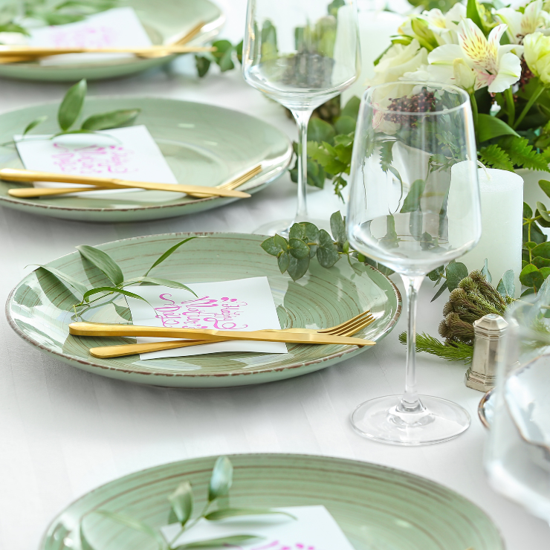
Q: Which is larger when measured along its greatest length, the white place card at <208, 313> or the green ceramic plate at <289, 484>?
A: the green ceramic plate
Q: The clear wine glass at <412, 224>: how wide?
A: 7.8 cm
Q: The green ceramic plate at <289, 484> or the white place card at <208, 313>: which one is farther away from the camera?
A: the white place card
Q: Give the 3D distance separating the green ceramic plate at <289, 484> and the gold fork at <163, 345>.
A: 17.1 cm
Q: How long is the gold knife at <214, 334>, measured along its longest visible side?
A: 20.8 cm
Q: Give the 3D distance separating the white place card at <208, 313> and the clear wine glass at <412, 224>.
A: 20.3 cm
